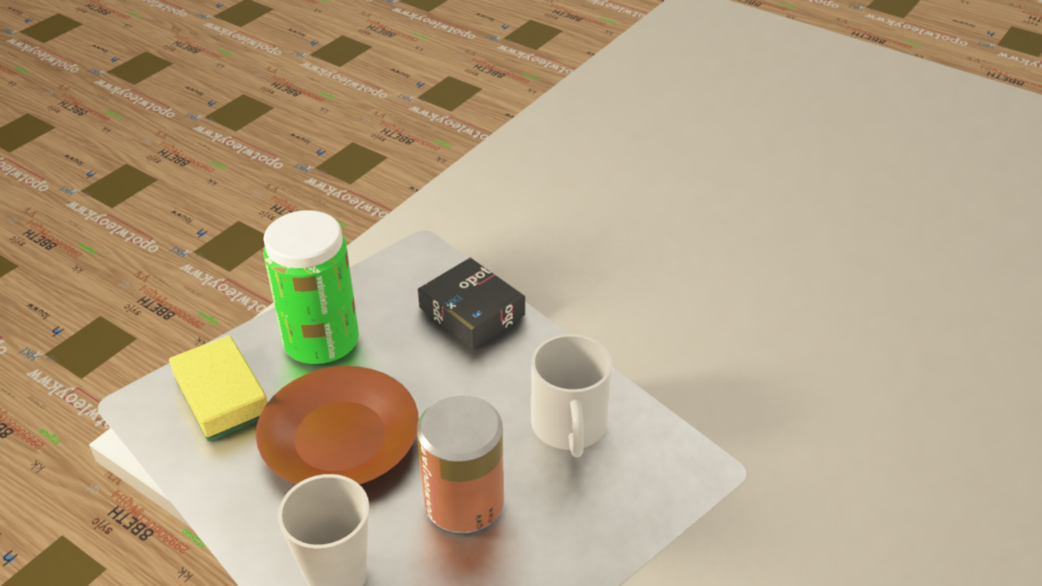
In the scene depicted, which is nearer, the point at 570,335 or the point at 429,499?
the point at 429,499

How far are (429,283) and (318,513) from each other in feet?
1.095

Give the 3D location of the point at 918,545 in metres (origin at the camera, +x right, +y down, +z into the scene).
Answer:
(0.356, 0.226, 0.967)

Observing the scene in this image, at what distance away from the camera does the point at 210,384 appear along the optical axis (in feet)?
3.509

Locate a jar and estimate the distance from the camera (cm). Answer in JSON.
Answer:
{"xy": [311, 286], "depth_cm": 105.5}

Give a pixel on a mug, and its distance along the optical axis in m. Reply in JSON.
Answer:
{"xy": [566, 407], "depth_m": 1.007}

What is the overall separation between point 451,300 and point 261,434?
0.249 meters

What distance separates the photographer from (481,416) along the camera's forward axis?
0.934 m

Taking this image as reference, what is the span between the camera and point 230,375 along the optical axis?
3.538ft

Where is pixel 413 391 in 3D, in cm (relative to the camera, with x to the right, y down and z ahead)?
(-11.0, 10.0, 110.5)

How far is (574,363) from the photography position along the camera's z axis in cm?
107.1

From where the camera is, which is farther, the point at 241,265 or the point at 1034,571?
the point at 241,265

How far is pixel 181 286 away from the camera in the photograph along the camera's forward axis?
2355 mm

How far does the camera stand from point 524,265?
1.252 metres

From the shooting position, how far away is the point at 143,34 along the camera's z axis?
10.440 ft

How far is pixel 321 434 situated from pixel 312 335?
10.5 centimetres

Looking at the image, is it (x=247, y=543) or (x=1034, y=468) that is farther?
(x=1034, y=468)

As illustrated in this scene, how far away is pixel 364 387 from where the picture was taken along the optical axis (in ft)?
3.584

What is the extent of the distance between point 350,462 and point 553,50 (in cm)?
226.6
